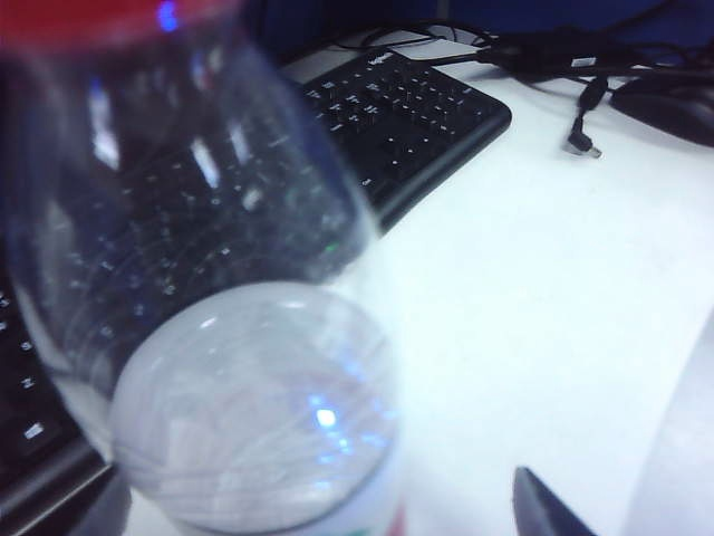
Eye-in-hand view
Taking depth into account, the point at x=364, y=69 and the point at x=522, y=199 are 7 inches apart.
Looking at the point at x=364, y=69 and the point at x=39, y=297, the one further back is the point at x=364, y=69.
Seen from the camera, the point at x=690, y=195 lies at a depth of 14 inches.
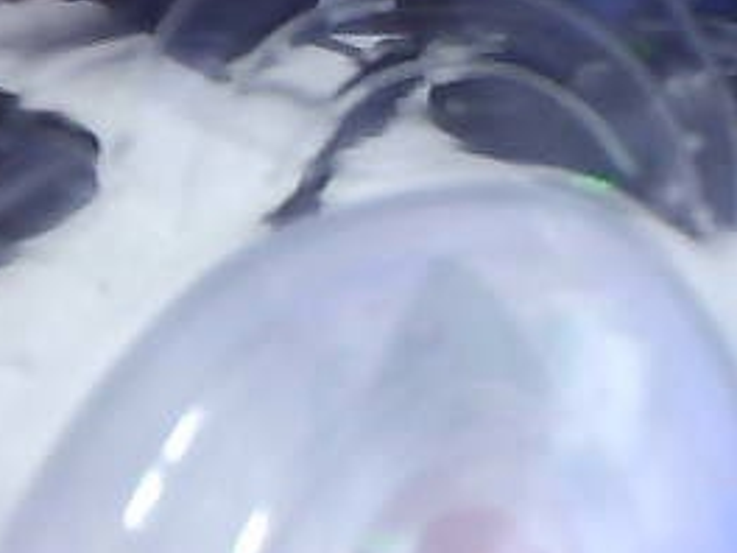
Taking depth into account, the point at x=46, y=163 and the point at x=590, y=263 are 5 inches apart.
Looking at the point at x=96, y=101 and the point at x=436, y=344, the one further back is the point at x=96, y=101.
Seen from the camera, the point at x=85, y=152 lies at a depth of 13 inches.
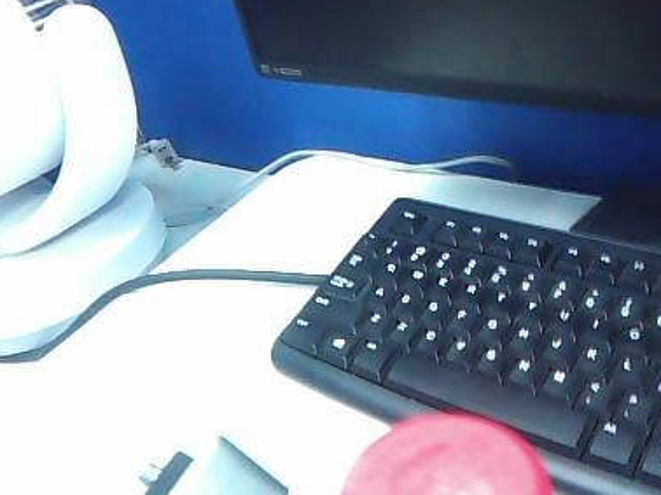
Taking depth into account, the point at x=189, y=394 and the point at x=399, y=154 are 11 inches apart.
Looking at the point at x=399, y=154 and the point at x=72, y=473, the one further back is the point at x=399, y=154.
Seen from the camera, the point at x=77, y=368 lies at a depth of 20 inches.
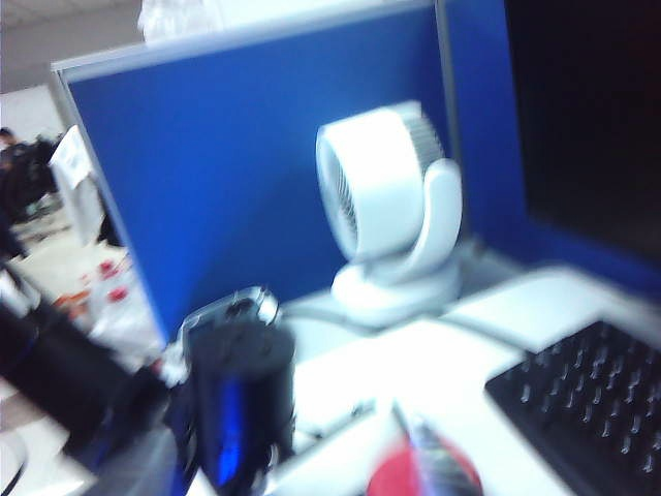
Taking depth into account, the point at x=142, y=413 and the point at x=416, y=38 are 28 inches apart.
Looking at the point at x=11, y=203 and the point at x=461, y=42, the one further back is the point at x=11, y=203.
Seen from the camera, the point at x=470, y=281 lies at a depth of 31 inches.
